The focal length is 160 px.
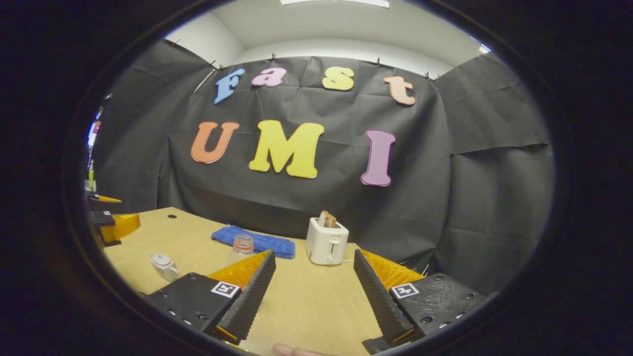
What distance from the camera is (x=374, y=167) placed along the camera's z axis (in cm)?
72.6

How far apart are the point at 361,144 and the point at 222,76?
142.7cm

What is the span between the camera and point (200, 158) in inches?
32.08

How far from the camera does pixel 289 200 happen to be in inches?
30.19

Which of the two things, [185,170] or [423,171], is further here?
[185,170]

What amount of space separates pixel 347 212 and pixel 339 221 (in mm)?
69

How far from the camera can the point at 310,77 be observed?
0.87 metres

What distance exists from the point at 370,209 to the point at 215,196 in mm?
850

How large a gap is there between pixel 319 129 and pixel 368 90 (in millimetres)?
478

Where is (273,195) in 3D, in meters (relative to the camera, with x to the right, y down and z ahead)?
(-0.228, 0.075, 0.771)

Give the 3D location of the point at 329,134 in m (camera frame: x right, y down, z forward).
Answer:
(0.054, -0.280, 0.794)

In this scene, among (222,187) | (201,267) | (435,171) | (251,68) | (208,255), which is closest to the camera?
(201,267)

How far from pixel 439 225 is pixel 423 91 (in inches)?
37.62

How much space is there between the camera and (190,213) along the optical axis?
2.558ft

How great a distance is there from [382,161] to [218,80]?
1.55m

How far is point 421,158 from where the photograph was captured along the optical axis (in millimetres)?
697

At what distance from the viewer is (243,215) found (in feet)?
2.53

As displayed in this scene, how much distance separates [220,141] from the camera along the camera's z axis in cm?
83.4

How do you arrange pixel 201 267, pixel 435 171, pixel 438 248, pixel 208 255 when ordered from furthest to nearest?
pixel 435 171 → pixel 438 248 → pixel 208 255 → pixel 201 267

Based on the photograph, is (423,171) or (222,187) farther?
(222,187)

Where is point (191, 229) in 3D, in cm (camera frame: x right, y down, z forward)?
(-61.8, 26.0, 55.1)

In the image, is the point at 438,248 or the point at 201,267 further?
the point at 438,248

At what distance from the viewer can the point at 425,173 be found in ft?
2.22
